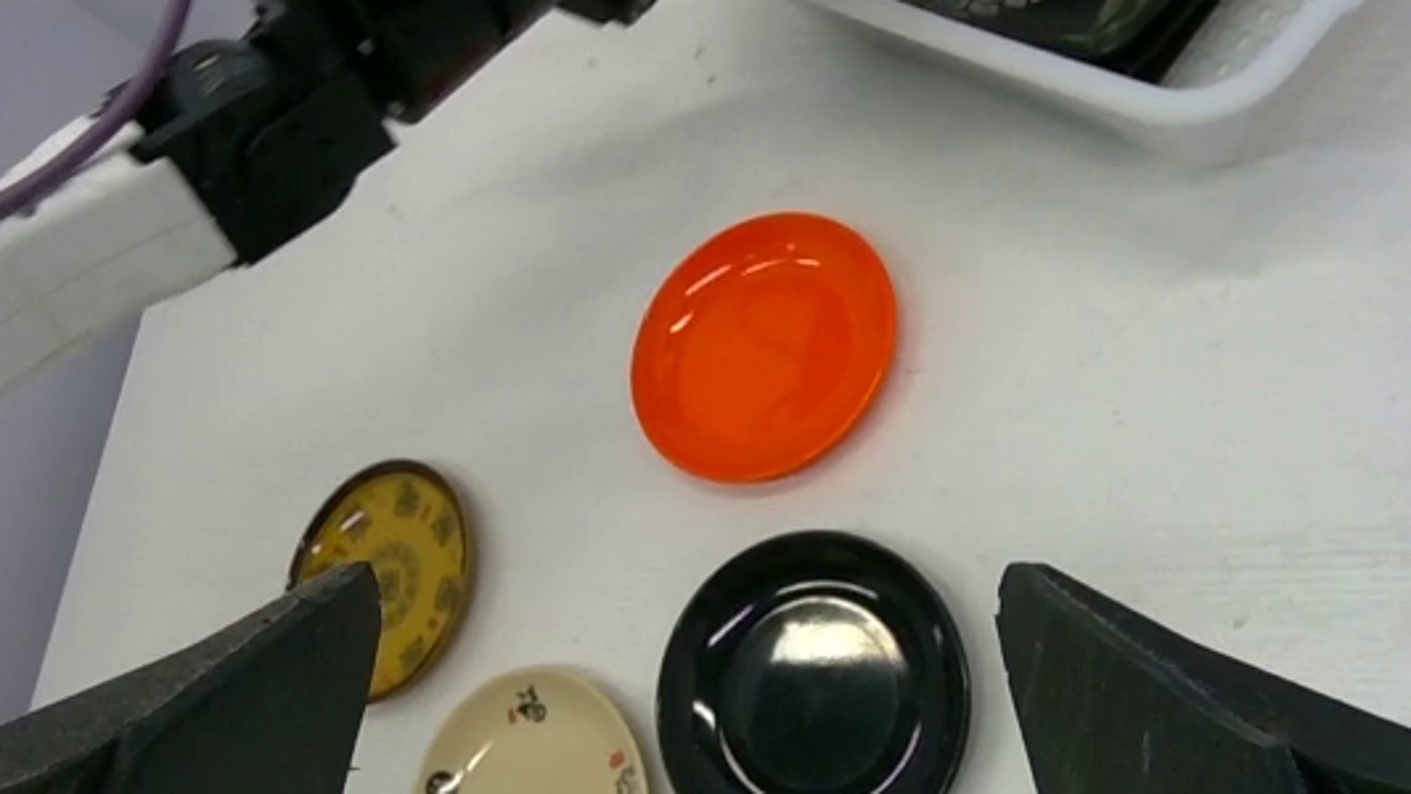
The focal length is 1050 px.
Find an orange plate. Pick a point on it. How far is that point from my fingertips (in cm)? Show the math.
Where the fingertips would meet: pixel (682, 591), depth: about 14.9 cm
Orange plate: pixel (763, 342), depth: about 54.2 cm
Forward = object depth - fingertip depth = 54.2 - 14.9 = 39.3 cm
Right of the fingertips: about 3.7 cm
Down from the fingertips: about -6.7 cm
Total distance = sqrt(forward^2 + right^2 + down^2) = sqrt(39.3^2 + 3.7^2 + (-6.7)^2) = 40.0 cm
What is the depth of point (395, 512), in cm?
63.7
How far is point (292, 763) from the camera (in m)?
0.117
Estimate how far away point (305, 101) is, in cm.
40.1
